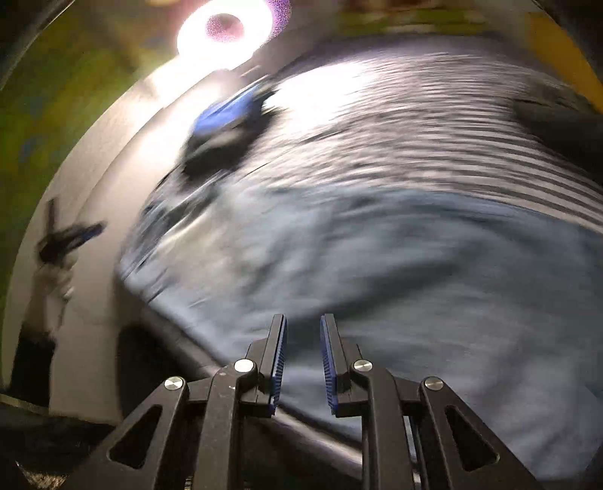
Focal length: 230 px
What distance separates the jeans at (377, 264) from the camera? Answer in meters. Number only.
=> 0.202
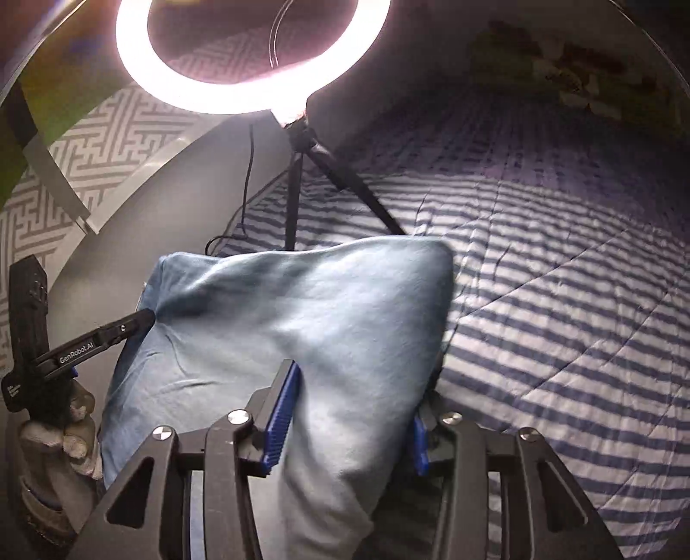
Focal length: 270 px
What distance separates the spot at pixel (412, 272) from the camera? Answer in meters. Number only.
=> 0.106
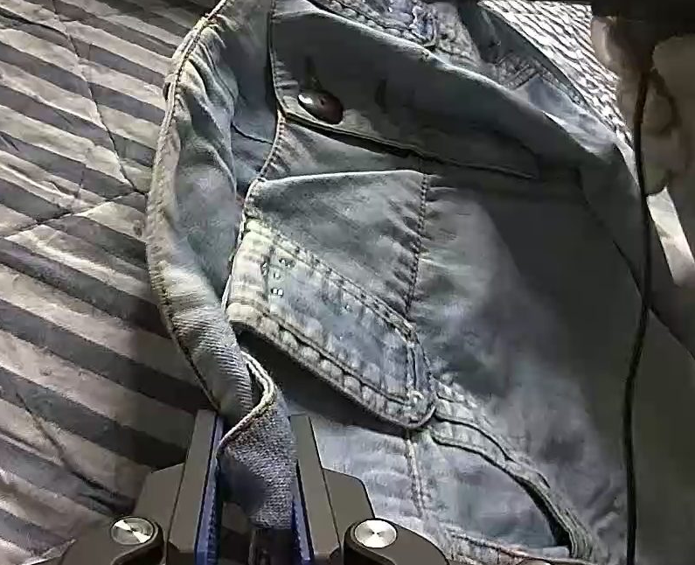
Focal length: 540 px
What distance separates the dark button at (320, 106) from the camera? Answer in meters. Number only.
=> 0.233
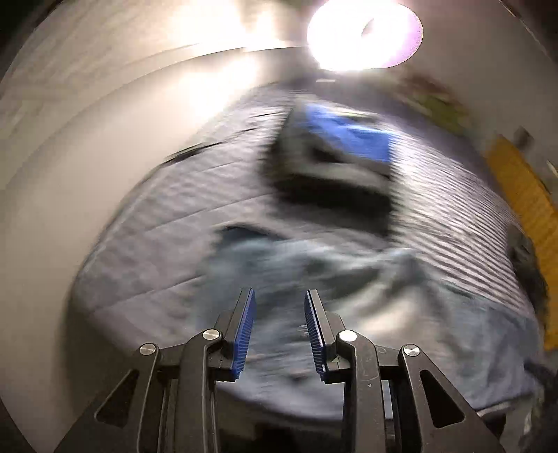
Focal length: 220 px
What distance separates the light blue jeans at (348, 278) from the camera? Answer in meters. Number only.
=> 0.294
